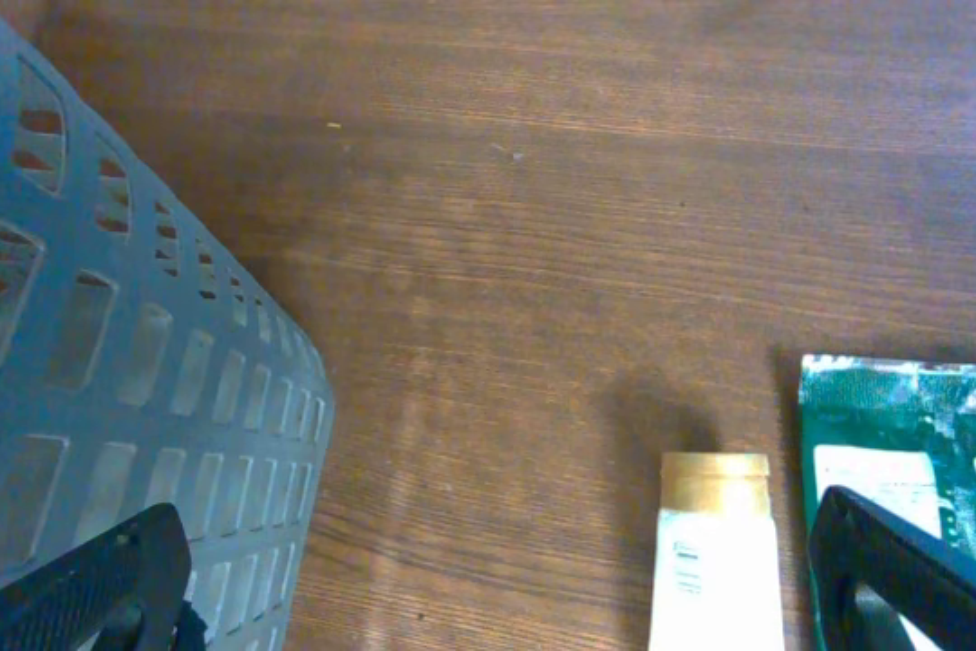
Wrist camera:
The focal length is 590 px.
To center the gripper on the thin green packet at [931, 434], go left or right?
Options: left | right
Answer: right
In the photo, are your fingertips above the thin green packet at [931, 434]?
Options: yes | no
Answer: no
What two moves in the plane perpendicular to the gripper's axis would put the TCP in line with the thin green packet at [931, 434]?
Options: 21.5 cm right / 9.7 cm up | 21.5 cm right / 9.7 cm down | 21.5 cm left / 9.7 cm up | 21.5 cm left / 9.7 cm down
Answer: 21.5 cm right / 9.7 cm down
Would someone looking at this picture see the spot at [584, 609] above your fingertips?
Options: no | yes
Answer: no
